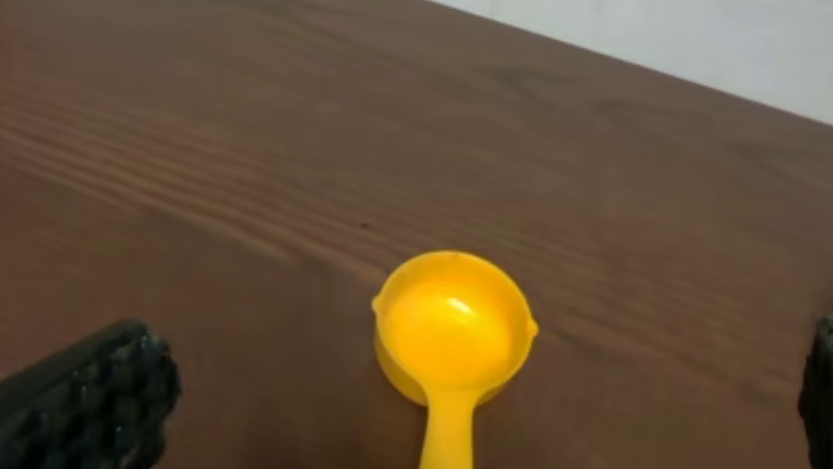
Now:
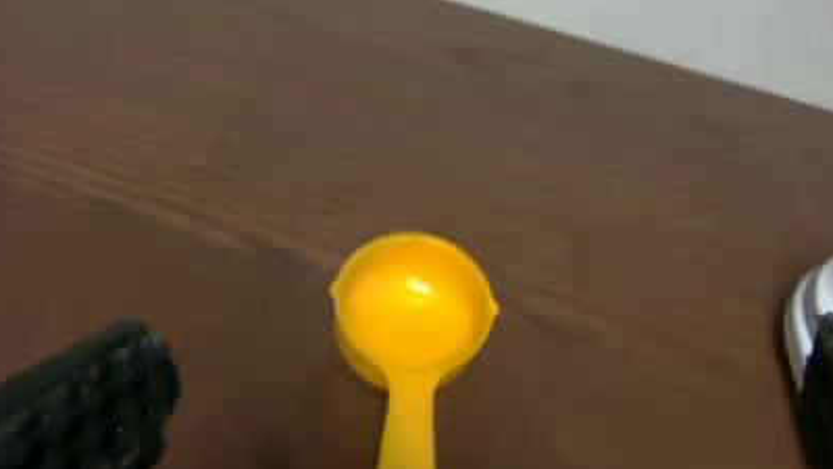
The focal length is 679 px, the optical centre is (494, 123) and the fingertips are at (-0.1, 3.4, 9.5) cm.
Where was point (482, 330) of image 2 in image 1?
[521, 351]
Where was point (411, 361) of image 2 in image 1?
[451, 379]
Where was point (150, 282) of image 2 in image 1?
[196, 289]
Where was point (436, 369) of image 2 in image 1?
[475, 389]
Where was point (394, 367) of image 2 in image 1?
[434, 385]
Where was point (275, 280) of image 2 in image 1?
[317, 291]
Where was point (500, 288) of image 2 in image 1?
[538, 308]
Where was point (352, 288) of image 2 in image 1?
[394, 304]
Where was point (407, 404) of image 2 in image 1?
[446, 422]
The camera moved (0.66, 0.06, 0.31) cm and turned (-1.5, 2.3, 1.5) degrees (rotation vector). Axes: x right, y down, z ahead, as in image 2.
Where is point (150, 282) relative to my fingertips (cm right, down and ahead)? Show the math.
Match in image 1: (196, 289)
Lens distortion: small
With the camera's turn undone = (196, 289) rotated by (1.5, -2.3, -1.5) degrees = (169, 281)
Disparity in x = 169 - 150 = 19 px
Pixels from centre = 169 - 494 = -325 px
Depth = (focal length × move right - pixels from centre × move ahead) / disparity = (679 × 0.66 - (-325) × 0.31) / 19 = (448.14 - (-100.75)) / 19 = 548.89 / 19 = 28.9 cm
Right of the camera = (x - centre x) × depth / focal length = (150 - 494) × 28.9 / 679 = -14.6 cm
Down from the camera = (y - centre y) × depth / focal length = (282 - 123) × 28.9 / 679 = 6.8 cm
Offset = (right, down, depth) - fingertips = (-14.6, 6.8, 28.9) - (-0.1, 3.4, 9.5) = (-14.5, 3.4, 19.4) cm
Between the fingers? no
